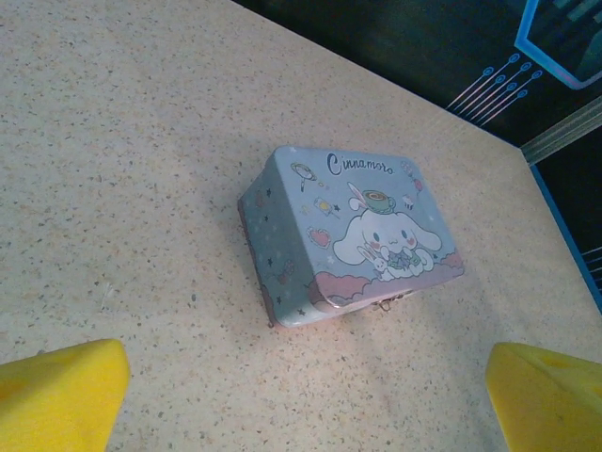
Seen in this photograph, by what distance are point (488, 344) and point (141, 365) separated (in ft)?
1.24

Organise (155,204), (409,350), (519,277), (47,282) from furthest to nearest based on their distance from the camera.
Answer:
(519,277)
(409,350)
(155,204)
(47,282)

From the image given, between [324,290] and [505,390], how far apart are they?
0.16 metres

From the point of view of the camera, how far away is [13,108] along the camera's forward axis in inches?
10.31

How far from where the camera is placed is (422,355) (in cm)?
36.0

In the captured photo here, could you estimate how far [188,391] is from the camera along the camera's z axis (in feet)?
0.78

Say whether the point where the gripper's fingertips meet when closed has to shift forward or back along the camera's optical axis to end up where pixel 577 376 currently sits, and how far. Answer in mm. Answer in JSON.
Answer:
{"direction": "back", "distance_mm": 22}

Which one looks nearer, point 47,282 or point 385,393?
point 47,282

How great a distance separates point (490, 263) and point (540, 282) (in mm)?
123

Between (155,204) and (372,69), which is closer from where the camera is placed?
(155,204)

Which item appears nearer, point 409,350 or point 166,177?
point 166,177

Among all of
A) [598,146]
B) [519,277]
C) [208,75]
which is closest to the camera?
[208,75]

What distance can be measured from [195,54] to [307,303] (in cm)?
29.9

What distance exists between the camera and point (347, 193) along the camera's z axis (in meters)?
0.29

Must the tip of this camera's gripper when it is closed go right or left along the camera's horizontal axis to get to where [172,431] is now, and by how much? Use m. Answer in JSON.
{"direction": "left", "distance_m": 0.080}

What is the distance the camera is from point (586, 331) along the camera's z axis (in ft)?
1.86

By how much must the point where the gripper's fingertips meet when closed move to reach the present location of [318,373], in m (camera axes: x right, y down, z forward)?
(0.013, 0.084, 0.199)

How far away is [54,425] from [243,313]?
8.49 inches

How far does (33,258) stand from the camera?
225mm

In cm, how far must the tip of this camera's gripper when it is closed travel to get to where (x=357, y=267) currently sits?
17.5

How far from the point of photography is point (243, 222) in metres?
0.32

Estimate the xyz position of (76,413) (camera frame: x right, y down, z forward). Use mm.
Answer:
(-46, 39, 75)

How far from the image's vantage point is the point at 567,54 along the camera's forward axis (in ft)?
2.08

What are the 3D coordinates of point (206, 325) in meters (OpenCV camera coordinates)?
(-0.068, 0.072, 0.263)

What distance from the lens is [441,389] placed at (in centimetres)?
35.3

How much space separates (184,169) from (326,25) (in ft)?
1.22

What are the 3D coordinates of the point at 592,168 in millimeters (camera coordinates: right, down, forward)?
(597, -118, 742)
